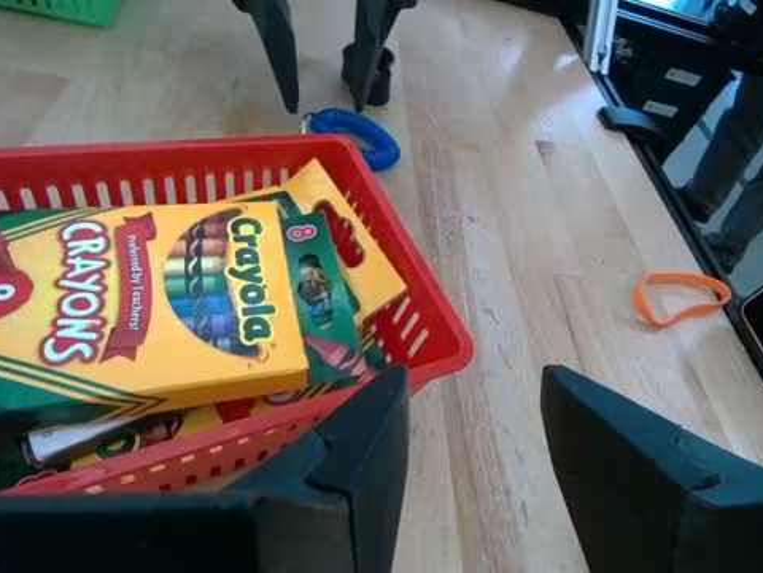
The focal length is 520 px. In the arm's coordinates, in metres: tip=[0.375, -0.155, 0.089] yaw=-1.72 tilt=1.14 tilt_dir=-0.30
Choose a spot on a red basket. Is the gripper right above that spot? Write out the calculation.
Red basket: pixel (177, 172)
Spot straight below the gripper: (377, 527)
Offset right in the image ≈ -0.093 m
Offset up in the image ≈ 0.095 m
Image right, in the arm's axes = (cos(yaw), sin(yaw)) = (cos(-1.72), sin(-1.72)) = (-0.149, -0.989)
Image up, in the arm's axes = (-sin(yaw), cos(yaw)) = (0.989, -0.149)
Move = offset right × image right + offset up × image up = -0.093 × (-0.149, -0.989) + 0.095 × (0.989, -0.149) = (0.108, 0.078) m
Goal = tip + move = (0.375, -0.155) + (0.108, 0.078) = (0.483, -0.077) m
Distance to move = √(0.108² + 0.078²) = 0.133 m
Lined up (within 0.02 m)? 0.133 ≥ 0.02, so no
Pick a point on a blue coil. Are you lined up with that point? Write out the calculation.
Blue coil: pixel (342, 121)
Spot straight below the gripper: (377, 527)
Offset right in the image ≈ -0.042 m
Offset up in the image ≈ 0.218 m
Image right, in the arm's axes = (cos(yaw), sin(yaw)) = (cos(-1.72), sin(-1.72)) = (-0.149, -0.989)
Image up, in the arm's axes = (-sin(yaw), cos(yaw)) = (0.989, -0.149)
Move = offset right × image right + offset up × image up = -0.042 × (-0.149, -0.989) + 0.218 × (0.989, -0.149) = (0.222, 0.009) m
Goal = tip + move = (0.375, -0.155) + (0.222, 0.009) = (0.597, -0.146) m
Distance to move = √(0.222² + 0.009²) = 0.222 m
Lined up (within 0.02 m)? 0.222 ≥ 0.02, so no
